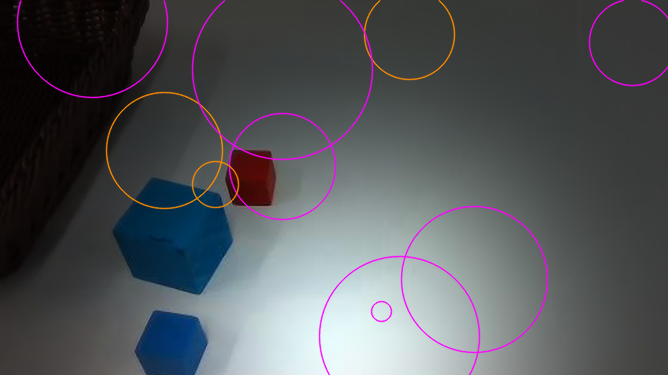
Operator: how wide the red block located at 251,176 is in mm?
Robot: around 36 millimetres
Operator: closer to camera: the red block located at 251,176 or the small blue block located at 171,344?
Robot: the small blue block
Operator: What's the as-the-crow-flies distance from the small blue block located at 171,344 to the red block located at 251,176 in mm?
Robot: around 144 millimetres
